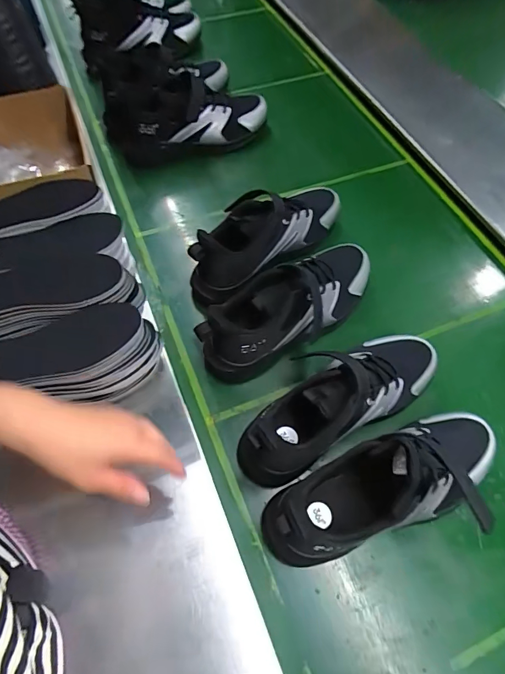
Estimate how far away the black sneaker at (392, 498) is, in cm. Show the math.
Edge pixels: (263, 510), (490, 467)
Actual size across the view ≈ 24.3 cm
Size in the image = √((490 - 263)² + (510 - 467)²) = 231 px
Focal length ≈ 390 px
Distance from the camera = focal length × actual size / size in the image = 390 × 24.3 / 231 = 41.0 cm
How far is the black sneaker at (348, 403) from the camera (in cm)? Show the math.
Edge pixels: (238, 465), (429, 342)
Actual size across the view ≈ 27.1 cm
Size in the image = √((429 - 238)² + (465 - 342)²) = 227 px
Distance from the camera = focal length × actual size / size in the image = 390 × 27.1 / 227 = 46.6 cm
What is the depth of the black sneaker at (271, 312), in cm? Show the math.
Edge pixels: (203, 358), (368, 255)
Actual size across the view ≈ 26.1 cm
Size in the image = √((368 - 203)² + (358 - 255)²) = 195 px
Distance from the camera = focal length × actual size / size in the image = 390 × 26.1 / 195 = 52.2 cm
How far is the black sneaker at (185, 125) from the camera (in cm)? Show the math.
Edge pixels: (105, 130), (265, 101)
Actual size across the view ≈ 31.2 cm
Size in the image = √((265 - 105)² + (130 - 101)²) = 163 px
Distance from the camera = focal length × actual size / size in the image = 390 × 31.2 / 163 = 74.7 cm
